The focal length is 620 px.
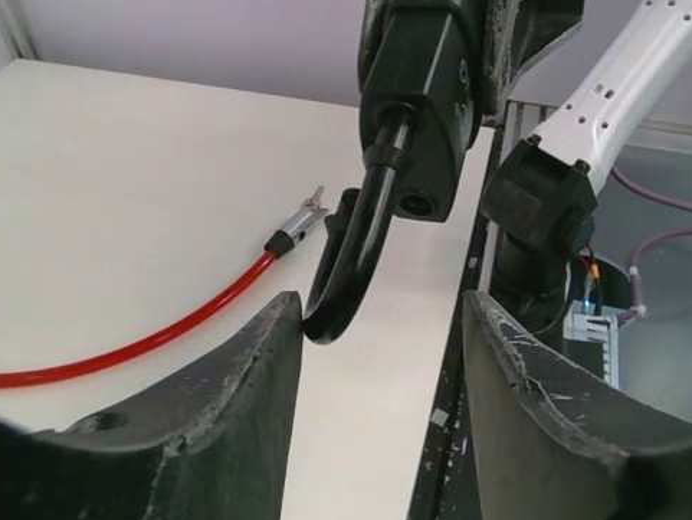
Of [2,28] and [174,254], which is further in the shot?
[2,28]

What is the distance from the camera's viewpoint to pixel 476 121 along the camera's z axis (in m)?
0.170

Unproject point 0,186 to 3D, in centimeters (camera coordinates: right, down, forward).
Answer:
(-38.6, -8.4, 72.0)

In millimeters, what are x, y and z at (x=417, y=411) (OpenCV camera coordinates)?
(59, 122, 504)

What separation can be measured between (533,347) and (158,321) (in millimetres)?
516

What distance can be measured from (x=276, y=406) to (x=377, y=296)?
0.471 metres

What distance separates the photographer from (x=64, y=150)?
0.761 metres

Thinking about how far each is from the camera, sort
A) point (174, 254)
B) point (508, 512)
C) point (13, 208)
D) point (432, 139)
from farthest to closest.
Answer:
point (13, 208) > point (174, 254) > point (432, 139) > point (508, 512)

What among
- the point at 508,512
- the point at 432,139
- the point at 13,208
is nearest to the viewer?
the point at 508,512

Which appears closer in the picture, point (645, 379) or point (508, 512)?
point (508, 512)

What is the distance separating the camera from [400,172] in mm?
140

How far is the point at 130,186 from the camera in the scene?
711 millimetres

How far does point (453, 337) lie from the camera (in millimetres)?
555

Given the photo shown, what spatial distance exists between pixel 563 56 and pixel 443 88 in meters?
0.663

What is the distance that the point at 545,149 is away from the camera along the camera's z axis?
0.479 metres

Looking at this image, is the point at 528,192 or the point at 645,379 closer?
the point at 528,192

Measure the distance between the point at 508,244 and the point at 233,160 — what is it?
35.4cm

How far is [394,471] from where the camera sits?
47.2 centimetres

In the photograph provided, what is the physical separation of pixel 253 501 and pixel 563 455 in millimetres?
52

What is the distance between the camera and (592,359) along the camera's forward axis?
0.520m

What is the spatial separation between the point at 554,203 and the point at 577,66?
0.355 meters

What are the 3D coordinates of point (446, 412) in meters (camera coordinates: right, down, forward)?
(0.083, 0.124, 0.508)

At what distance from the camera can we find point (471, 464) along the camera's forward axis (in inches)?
18.57
